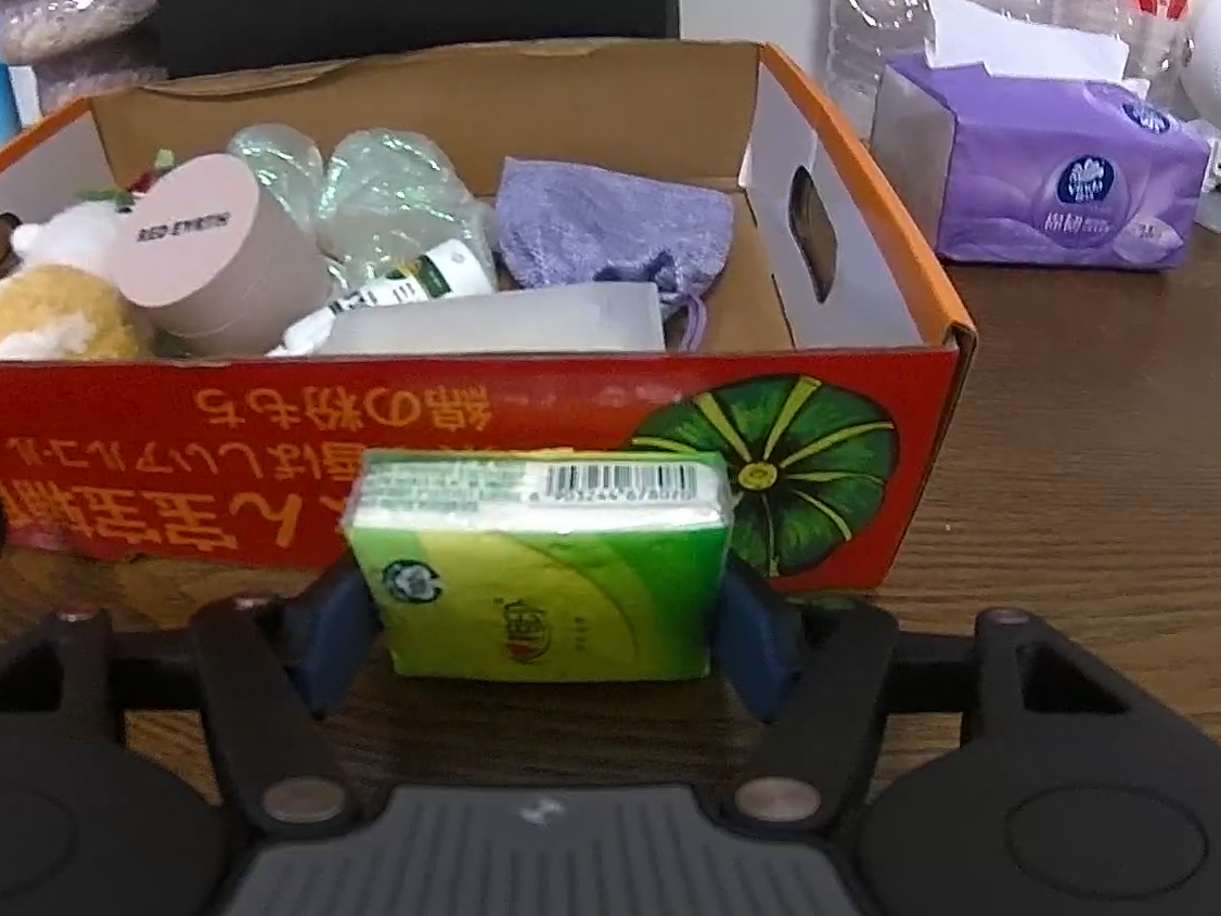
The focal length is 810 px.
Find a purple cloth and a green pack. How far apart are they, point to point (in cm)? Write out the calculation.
Purple cloth: at (570, 223), depth ≈ 27.8 cm
Green pack: at (503, 566), depth ≈ 12.2 cm
Difference in the image plane ≈ 8.3 cm
Depth difference = 27.8 − 12.2 = 15.6 cm
Distance = √(difference in the image plane² + depth difference²) = √(8.3² + 15.6²) = 17.7 cm
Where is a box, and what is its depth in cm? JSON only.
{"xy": [1004, 169], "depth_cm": 26.6}
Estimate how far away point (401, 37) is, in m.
0.333
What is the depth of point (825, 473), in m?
0.148
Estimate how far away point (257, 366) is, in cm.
14.0
